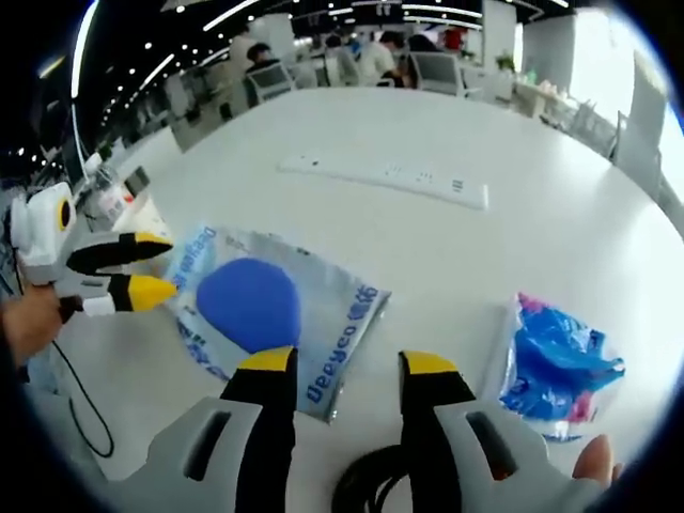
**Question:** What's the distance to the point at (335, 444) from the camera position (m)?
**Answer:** Estimated at 0.109m.

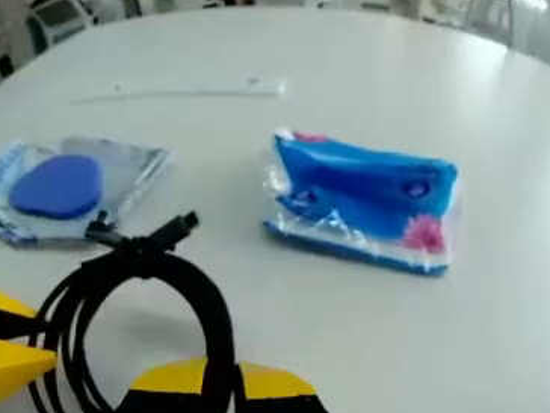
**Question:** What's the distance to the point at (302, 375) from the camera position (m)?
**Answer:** Estimated at 0.150m.

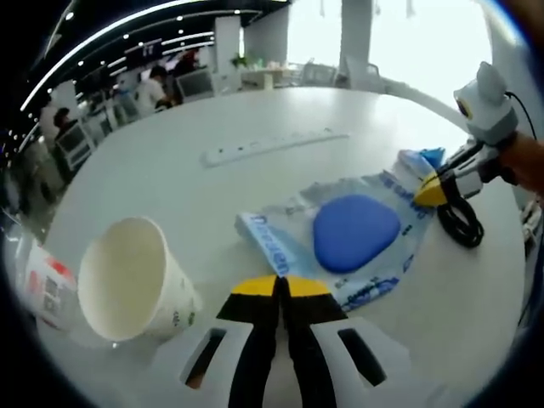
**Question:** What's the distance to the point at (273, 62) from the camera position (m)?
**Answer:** Estimated at 2.510m.

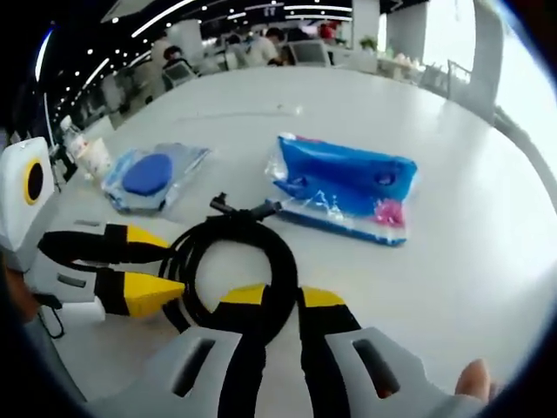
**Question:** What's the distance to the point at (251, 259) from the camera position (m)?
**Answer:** Estimated at 0.140m.

